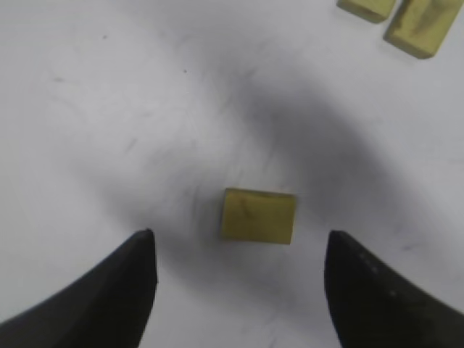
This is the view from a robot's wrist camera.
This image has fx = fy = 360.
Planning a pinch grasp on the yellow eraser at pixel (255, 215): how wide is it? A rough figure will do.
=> 2 cm.
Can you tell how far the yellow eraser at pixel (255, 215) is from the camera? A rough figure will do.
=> 16 cm.
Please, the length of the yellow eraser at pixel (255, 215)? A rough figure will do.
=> 3 cm.
